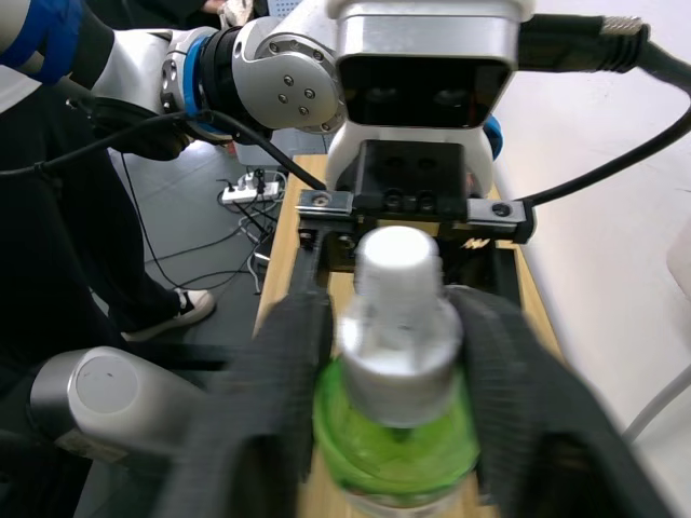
Query: Hey, which is nearer the camera, the bottle located at (393, 441) or point (35, 454)?
Result: The bottle located at (393, 441)
Query: Next, the distance between point (35, 454) and the bottle located at (393, 441).
Result: Approximately 43.4 cm
Query: I want to know how far point (346, 466) is from the camera.
Result: Approximately 9.5 cm
Query: Give me the direct distance from point (367, 270) to point (64, 358).
Result: Approximately 44.5 cm
Query: Between point (612, 431) and point (660, 144), how far is it?
Result: Approximately 11.5 cm
